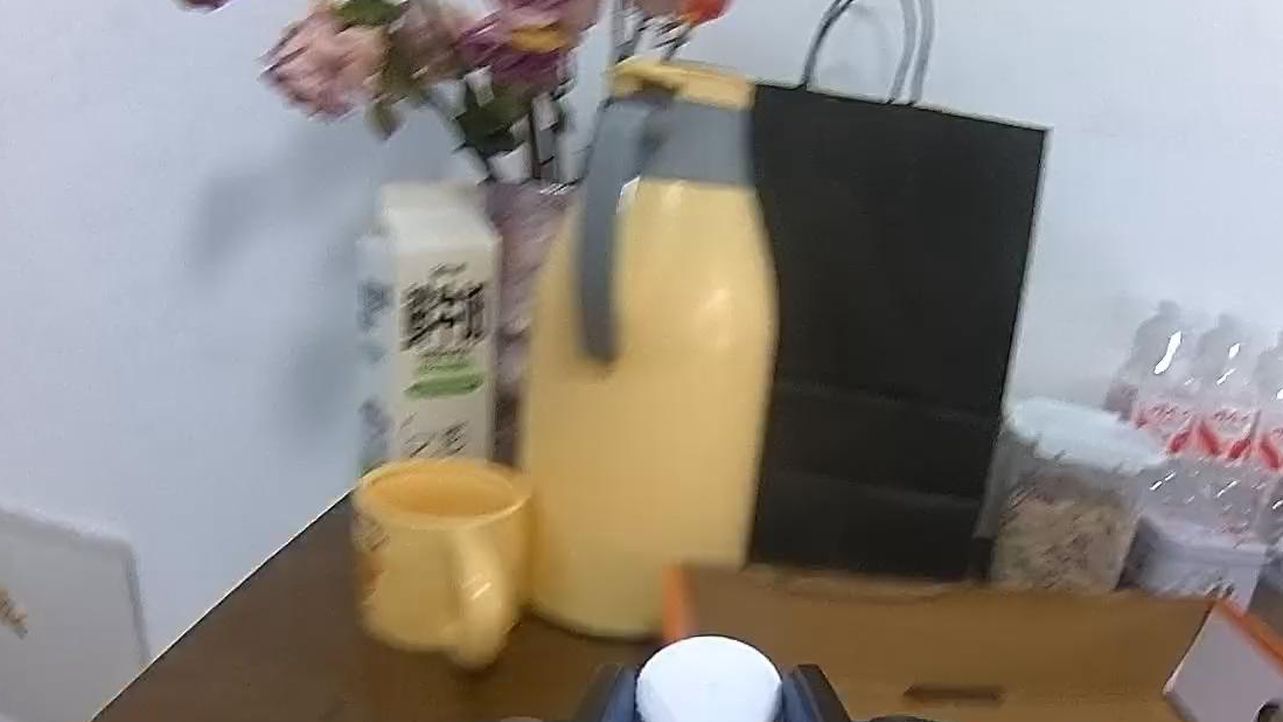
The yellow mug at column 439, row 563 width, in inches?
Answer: Probably around 3.7 inches.
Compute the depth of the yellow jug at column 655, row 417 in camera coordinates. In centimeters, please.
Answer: It's 44.8 centimeters away.
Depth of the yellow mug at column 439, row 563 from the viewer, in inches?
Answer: About 16.4 inches from the camera.
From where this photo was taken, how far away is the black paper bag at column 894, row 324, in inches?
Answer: Roughly 22.3 inches.
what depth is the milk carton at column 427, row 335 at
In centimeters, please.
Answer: Its depth is about 51.9 centimeters.
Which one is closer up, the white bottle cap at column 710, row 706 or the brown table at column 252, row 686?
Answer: The white bottle cap is nearer the lens.
